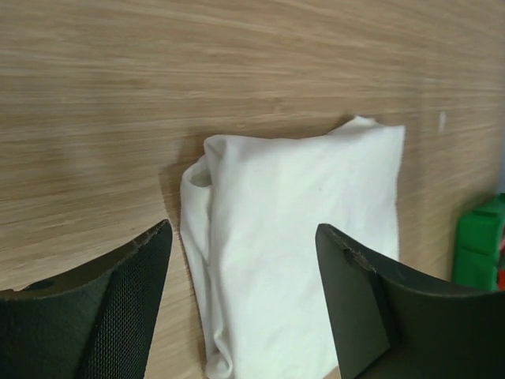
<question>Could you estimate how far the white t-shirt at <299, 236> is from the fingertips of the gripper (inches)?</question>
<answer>3.7</answer>
